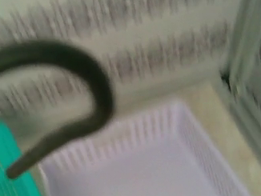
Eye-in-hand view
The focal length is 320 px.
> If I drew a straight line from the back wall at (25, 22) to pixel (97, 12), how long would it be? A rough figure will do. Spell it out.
eleven centimetres
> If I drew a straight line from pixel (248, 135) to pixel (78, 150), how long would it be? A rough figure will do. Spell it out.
thirty-two centimetres
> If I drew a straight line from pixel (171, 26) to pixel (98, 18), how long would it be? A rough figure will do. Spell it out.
thirteen centimetres
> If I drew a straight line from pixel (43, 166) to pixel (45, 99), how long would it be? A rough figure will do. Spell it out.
sixteen centimetres
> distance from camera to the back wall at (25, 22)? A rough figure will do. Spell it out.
forty-seven centimetres
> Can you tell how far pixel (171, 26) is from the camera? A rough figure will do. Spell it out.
fifty-seven centimetres
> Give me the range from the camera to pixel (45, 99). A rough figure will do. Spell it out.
sixty centimetres
